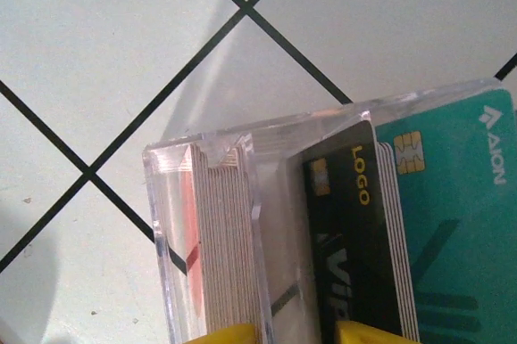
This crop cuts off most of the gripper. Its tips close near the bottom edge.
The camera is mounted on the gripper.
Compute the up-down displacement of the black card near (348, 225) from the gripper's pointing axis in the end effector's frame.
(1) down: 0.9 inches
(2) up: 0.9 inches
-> 2
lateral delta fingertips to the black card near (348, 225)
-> right: 0.6 inches
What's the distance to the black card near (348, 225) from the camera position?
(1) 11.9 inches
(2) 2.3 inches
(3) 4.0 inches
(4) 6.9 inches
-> 3
